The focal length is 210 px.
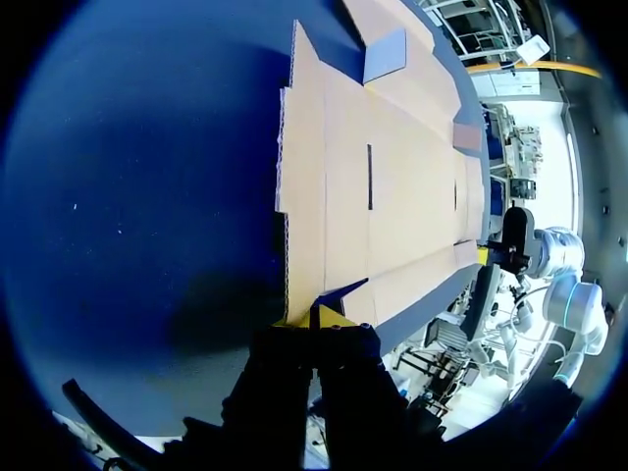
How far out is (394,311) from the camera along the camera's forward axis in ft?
0.497

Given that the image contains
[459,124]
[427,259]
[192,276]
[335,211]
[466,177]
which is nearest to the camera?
[192,276]

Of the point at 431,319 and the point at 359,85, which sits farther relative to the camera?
the point at 431,319

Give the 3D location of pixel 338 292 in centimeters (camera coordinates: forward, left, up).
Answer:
(11.8, -1.3, -3.7)

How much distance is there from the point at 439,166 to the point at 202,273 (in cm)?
23.7

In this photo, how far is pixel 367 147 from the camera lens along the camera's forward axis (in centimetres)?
12.4

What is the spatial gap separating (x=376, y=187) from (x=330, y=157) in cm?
4.2

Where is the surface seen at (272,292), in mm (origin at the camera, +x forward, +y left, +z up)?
(99, 22, -32)

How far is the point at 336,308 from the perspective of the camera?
0.377 ft

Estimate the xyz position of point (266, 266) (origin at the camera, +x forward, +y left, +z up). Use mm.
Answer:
(96, 23, -17)

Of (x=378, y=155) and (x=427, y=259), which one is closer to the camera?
(x=378, y=155)

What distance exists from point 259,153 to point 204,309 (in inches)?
2.99

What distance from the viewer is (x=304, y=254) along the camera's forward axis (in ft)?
0.314

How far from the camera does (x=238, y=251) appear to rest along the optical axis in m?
0.088

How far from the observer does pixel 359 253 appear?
128 millimetres

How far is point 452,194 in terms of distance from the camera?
0.743 ft

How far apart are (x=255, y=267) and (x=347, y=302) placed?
60 mm

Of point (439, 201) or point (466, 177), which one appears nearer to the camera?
point (439, 201)

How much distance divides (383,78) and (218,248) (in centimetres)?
16.7

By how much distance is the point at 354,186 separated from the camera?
0.393 feet

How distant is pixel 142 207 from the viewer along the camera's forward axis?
0.061m

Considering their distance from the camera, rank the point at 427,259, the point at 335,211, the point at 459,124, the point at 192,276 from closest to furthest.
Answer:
the point at 192,276
the point at 335,211
the point at 427,259
the point at 459,124

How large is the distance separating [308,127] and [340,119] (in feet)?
0.103
